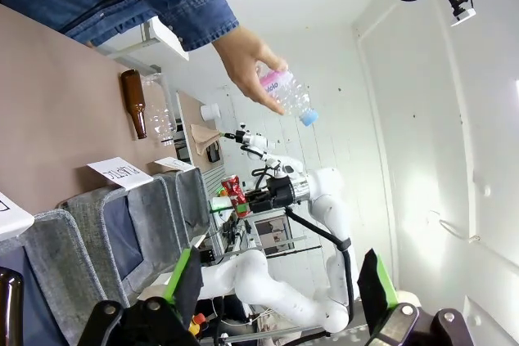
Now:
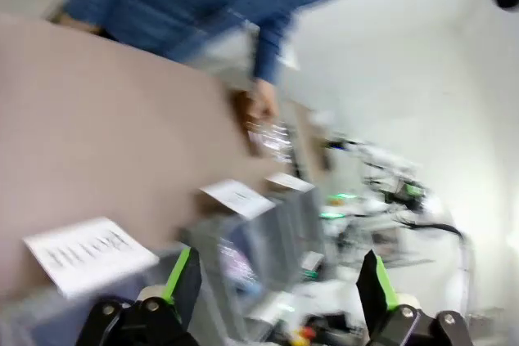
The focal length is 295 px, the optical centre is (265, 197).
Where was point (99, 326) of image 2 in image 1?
on the gripper
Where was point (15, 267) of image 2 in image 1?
out of view
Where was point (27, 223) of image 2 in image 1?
out of view
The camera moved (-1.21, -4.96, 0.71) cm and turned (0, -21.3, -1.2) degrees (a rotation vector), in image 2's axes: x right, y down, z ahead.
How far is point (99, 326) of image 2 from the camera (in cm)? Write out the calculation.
Same point in image 1: it moves with the camera, so can't triangulate
Depth by eye ≈ 8.5 cm
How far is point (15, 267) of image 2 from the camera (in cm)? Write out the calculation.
Same point in image 1: out of view, so can't triangulate
Depth by eye ≈ 21.8 cm
